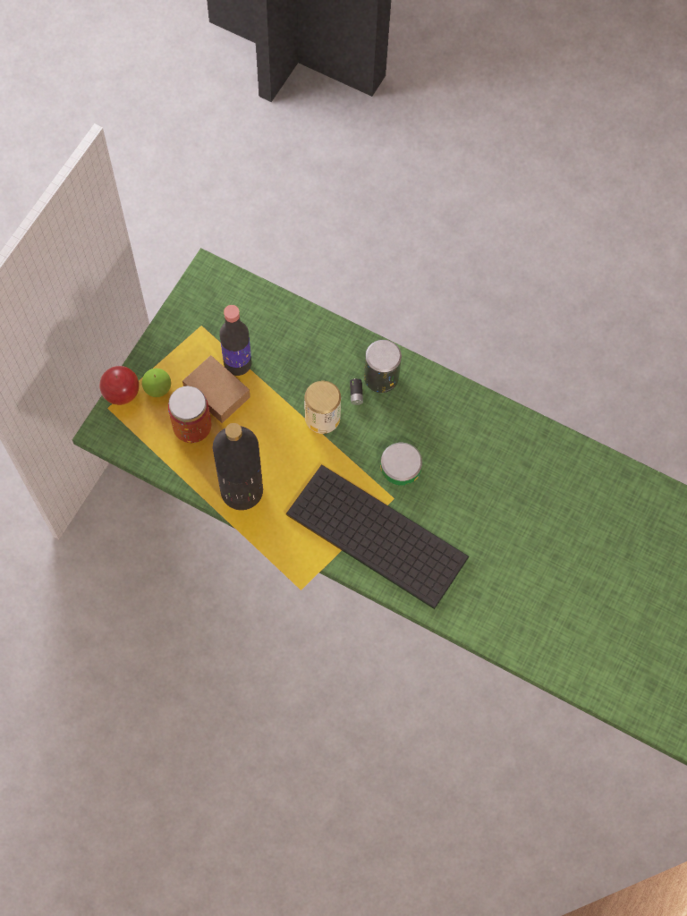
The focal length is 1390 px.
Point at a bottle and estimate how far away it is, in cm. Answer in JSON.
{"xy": [238, 467], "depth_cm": 261.6}
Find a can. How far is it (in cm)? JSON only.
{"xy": [382, 366], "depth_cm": 283.9}
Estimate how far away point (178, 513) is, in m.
3.808
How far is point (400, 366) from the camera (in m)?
2.878
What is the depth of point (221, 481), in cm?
272.4
